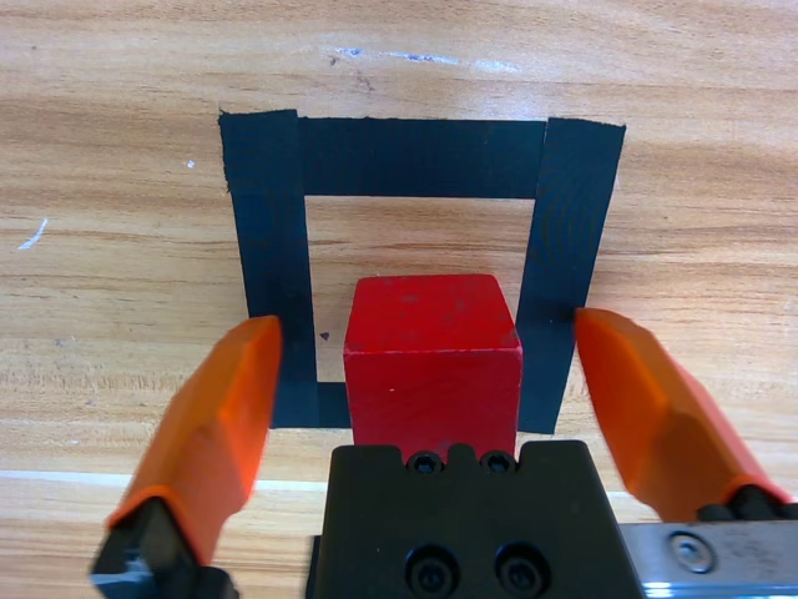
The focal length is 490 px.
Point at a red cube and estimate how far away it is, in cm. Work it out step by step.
Location: (432, 357)
Opposite edges: (344, 369), (520, 363)
Apparent size = √((520 - 344)² + (369 - 363)²) = 176 px
True size ≈ 3.8 cm
Distance from the camera = focal length · true size / apparent size = 490 · 3.8 / 176 = 10.6 cm
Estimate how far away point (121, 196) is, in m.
0.134
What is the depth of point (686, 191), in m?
0.130
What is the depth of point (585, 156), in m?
0.126
